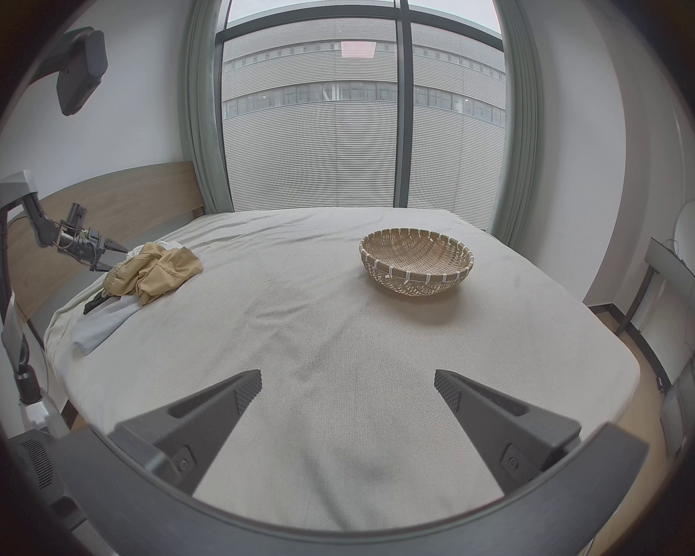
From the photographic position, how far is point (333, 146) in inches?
48.34

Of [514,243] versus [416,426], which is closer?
[416,426]

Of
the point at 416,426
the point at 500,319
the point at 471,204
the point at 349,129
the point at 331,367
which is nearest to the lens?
the point at 416,426

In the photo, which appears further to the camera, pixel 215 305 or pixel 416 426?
pixel 215 305

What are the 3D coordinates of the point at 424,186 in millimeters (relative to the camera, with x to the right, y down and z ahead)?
(594, -701, 1289)

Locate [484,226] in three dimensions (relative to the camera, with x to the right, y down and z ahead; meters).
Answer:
(1.224, -0.461, 1.407)

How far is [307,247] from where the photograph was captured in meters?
0.637

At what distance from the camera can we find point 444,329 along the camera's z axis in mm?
306

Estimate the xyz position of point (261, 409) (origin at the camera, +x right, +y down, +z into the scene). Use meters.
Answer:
(-0.109, 0.167, 0.197)

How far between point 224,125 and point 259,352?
1816mm

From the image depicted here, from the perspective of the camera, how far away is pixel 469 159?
113.2 centimetres

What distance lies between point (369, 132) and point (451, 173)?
0.693 meters

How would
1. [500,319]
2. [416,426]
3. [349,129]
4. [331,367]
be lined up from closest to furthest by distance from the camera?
[416,426], [331,367], [500,319], [349,129]

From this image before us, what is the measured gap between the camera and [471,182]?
48.20 inches

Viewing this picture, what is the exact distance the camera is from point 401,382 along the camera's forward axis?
22.7 centimetres

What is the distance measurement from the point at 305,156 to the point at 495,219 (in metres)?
1.575

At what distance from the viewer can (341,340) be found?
29.4cm

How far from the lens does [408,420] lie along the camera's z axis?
0.596ft

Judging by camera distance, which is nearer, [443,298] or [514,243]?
[443,298]

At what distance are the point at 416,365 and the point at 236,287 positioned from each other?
1.427 feet

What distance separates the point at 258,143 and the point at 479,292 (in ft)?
5.539

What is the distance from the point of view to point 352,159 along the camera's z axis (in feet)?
4.181

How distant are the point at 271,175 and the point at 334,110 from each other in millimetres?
688
